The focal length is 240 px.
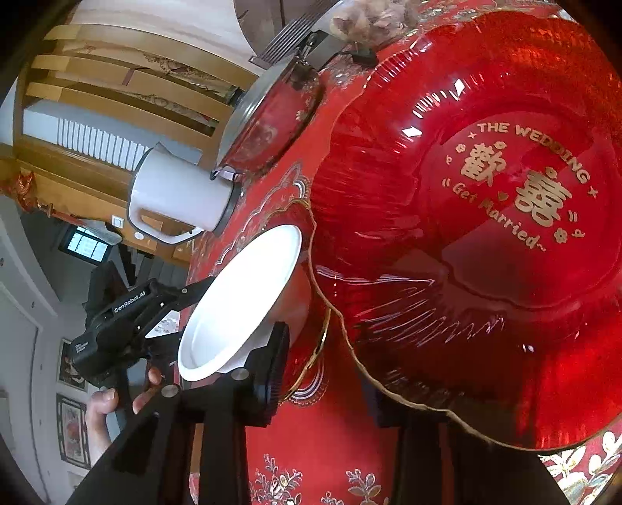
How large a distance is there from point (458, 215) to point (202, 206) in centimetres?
48.6

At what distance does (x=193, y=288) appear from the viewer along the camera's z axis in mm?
204

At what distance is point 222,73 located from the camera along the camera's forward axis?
0.635 m

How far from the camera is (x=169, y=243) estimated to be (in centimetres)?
47.1

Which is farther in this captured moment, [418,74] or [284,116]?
[284,116]

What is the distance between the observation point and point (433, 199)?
0.381 feet

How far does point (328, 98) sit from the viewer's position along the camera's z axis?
28.7 centimetres

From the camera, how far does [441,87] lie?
9.6 centimetres

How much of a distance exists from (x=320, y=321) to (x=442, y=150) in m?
0.131

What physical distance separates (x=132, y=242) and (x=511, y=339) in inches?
64.41

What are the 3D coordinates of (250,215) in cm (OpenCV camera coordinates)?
(-10.7, -8.3, 36.9)

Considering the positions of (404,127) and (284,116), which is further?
(284,116)

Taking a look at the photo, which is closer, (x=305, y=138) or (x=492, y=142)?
(x=492, y=142)

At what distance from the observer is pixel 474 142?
3.89 inches

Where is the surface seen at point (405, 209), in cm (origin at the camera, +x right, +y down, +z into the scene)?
(5.0, -3.2, 12.6)

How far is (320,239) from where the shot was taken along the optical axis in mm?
127

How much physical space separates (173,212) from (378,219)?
481 millimetres
